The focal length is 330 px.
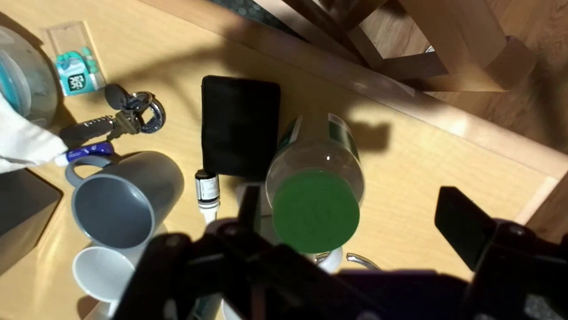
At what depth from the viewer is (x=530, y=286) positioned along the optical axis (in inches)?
3.32

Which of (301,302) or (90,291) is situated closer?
(301,302)

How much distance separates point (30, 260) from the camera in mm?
480

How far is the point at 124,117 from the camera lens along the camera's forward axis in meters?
0.370

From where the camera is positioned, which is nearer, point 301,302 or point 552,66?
point 301,302

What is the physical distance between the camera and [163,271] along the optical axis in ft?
0.305

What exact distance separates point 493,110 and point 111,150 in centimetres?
114.6

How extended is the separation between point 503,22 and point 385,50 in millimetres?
351

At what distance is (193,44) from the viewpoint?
35.0 centimetres

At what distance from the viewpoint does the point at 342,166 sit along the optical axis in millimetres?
235

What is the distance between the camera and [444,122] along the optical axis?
0.351m

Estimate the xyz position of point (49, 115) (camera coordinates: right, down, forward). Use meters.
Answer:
(-0.265, -0.051, 0.366)

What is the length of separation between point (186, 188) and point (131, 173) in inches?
3.51

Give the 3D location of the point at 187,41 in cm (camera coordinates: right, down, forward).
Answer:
(-10.6, -12.9, 34.9)

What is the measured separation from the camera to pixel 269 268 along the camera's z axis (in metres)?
0.088

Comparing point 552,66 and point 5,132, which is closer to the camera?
point 5,132

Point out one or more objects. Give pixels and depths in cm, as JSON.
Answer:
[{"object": "small black-and-white tube", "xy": [207, 189], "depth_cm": 38.1}, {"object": "black wallet", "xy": [239, 126], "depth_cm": 34.9}]

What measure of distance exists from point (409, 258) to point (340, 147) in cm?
24.3
